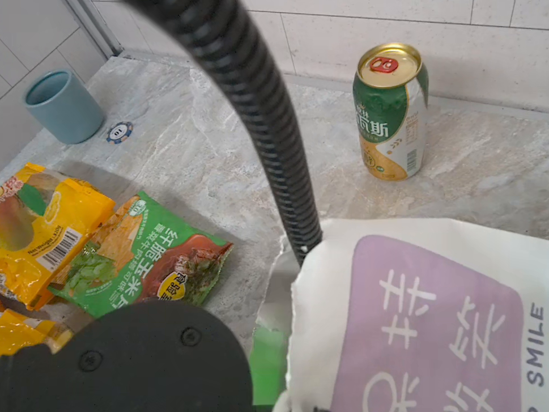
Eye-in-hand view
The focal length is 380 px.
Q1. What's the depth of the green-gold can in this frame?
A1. approx. 31.9 centimeters

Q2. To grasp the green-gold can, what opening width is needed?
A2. approx. 6.2 centimeters

